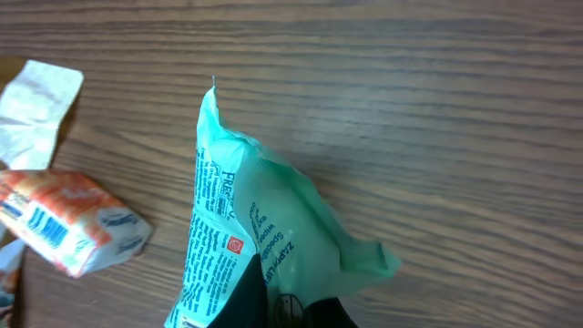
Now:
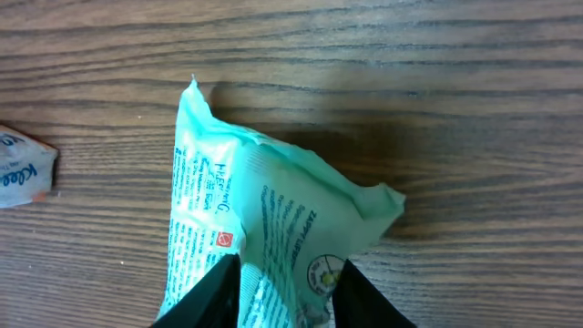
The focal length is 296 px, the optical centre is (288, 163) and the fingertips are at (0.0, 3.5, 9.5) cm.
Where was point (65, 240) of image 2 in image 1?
[133, 287]
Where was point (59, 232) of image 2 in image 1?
[131, 282]
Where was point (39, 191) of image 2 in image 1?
[133, 253]
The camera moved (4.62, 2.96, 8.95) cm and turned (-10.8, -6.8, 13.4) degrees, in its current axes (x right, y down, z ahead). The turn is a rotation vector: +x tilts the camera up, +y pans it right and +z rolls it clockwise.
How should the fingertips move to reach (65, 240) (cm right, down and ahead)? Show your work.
Same point in image 1: (133, 287)
Lens distortion: small
Without the rotation = (133, 287) rotated by (10.8, 6.8, -13.4) degrees = (206, 246)
Disparity in x = 206 - 65 = 141 px
Pixels from centre = 206 - 288 = -82 px
Depth = (focal length × move right - pixels from centre × move ahead) / disparity = (296 × 4.62 - (-82) × 8.95) / 141 = (1367.52 - (-733.9)) / 141 = 2101.42 / 141 = 14.9 cm
Right of the camera ≈ -11.4 cm
Down from the camera ≈ 3.9 cm
Offset = (right, down, depth) - fingertips = (-11.4, 3.9, 14.9) - (0.0, 3.5, 9.5) = (-11.4, 0.4, 5.4) cm
If I closed now, would that point be between the fingertips? no
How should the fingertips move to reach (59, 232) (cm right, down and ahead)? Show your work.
Same point in image 1: (131, 282)
Lens distortion: small
Without the rotation = (131, 282) rotated by (10.8, 6.8, -13.4) degrees = (203, 243)
Disparity in x = 203 - 59 = 144 px
Pixels from centre = 203 - 288 = -85 px
Depth = (focal length × move right - pixels from centre × move ahead) / disparity = (296 × 4.62 - (-85) × 8.95) / 144 = (1367.52 - (-760.75)) / 144 = 2128.27 / 144 = 14.8 cm
Right of the camera ≈ -11.6 cm
Down from the camera ≈ 3.5 cm
Offset = (right, down, depth) - fingertips = (-11.6, 3.5, 14.8) - (0.0, 3.5, 9.5) = (-11.6, 0.0, 5.3) cm
If I closed now, would that point be between the fingertips? no
